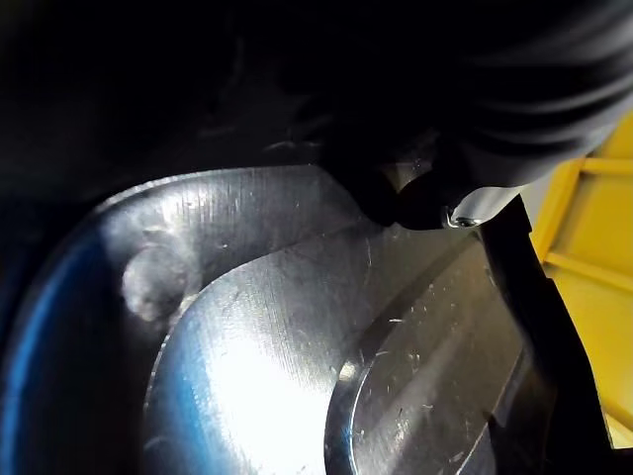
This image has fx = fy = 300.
Which one is closer to the lens, the spot at pixel [76, 276] or the spot at pixel [412, 321], in this image? spot at pixel [76, 276]
Estimate how far from the lens the spot at pixel [266, 134] is. Report lengths in centimetres. 7.3
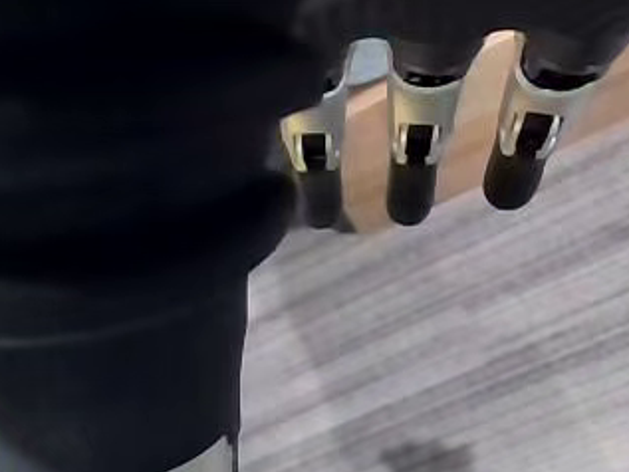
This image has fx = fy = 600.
Which one is closer to the lens, the spot at pixel [372, 14] or the spot at pixel [580, 86], in this image? spot at pixel [372, 14]
Estimate how far from the lens the spot at pixel [580, 423] is. Report lengths in centimetres. 54.2
